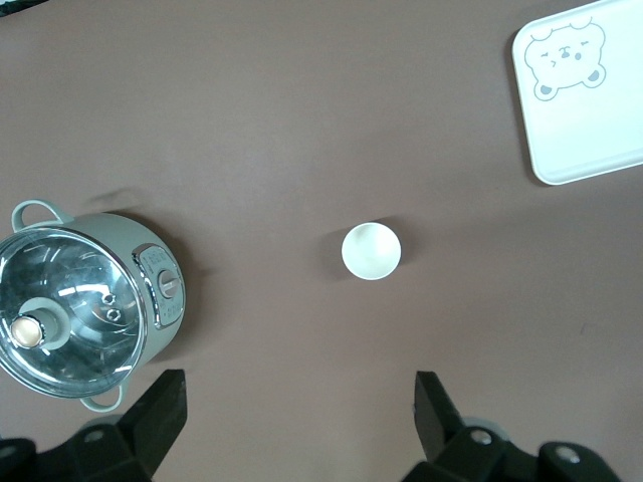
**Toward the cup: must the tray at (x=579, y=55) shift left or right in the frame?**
left

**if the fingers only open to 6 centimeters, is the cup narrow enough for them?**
no

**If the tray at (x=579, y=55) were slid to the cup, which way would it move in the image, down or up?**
down

